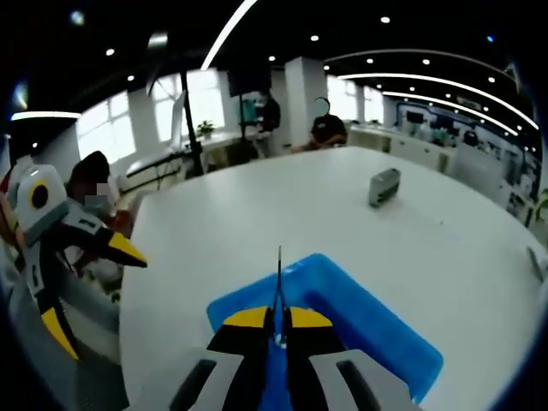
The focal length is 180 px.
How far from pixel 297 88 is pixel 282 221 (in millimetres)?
3884

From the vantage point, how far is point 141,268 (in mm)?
236

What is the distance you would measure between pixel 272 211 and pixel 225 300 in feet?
0.81

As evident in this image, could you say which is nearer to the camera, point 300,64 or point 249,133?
point 249,133

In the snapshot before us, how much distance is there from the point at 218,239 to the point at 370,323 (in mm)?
257

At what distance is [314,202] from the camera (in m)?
0.39

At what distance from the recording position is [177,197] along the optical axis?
480mm

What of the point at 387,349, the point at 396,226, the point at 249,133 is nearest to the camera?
the point at 387,349

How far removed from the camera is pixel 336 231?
294 mm

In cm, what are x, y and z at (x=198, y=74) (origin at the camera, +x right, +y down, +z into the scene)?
(-165.9, -307.4, 267.0)

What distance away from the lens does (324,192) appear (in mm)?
430

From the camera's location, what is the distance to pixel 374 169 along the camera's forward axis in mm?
580

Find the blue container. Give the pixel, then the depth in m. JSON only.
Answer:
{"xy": [377, 338], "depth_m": 0.116}

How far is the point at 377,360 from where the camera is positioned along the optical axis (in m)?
0.11

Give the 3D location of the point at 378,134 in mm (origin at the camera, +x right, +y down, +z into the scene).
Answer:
(1645, -1382, 2363)

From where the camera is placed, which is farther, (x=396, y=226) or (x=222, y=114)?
(x=222, y=114)

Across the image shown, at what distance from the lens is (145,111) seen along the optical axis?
251.1cm

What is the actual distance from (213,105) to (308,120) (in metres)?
2.06
